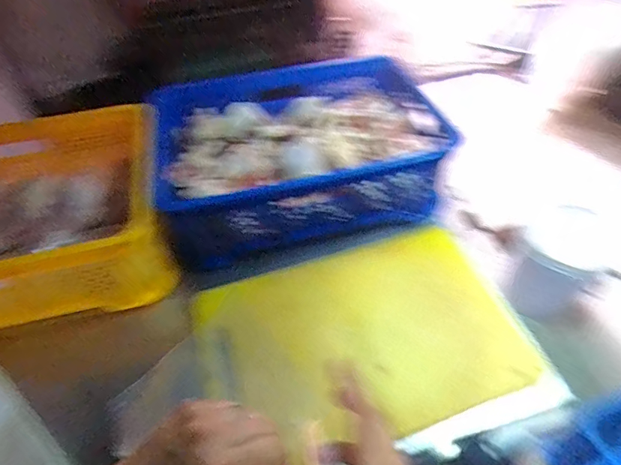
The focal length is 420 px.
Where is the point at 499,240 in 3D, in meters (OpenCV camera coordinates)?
(0.878, 0.036, 1.942)

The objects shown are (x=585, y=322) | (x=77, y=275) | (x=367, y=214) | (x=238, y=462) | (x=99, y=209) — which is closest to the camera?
(x=238, y=462)

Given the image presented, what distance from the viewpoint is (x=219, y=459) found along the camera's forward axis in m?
0.28

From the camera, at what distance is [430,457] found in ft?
2.77

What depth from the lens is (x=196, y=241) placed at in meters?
0.67

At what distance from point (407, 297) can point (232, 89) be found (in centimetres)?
52.7

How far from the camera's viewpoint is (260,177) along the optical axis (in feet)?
2.39

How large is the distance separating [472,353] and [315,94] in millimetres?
591

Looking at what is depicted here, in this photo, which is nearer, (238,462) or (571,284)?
(238,462)

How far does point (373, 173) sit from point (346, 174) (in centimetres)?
4.6

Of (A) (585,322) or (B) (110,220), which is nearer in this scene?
(B) (110,220)

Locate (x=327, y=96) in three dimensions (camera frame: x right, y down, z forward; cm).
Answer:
(3.6, -29.1, 89.7)

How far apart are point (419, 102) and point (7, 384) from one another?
2.871 feet

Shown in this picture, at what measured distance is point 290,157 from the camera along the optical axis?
2.382 ft

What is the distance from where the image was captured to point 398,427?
1.792 feet

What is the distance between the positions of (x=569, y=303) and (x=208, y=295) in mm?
1690

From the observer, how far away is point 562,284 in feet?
5.85

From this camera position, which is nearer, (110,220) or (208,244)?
(208,244)

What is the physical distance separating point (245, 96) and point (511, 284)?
1548mm

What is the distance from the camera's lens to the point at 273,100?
884 millimetres

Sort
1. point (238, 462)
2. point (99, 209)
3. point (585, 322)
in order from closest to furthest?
point (238, 462)
point (99, 209)
point (585, 322)

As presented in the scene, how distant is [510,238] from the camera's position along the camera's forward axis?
1923 millimetres

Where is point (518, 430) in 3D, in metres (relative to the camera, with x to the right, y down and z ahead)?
(0.525, 0.501, 1.057)
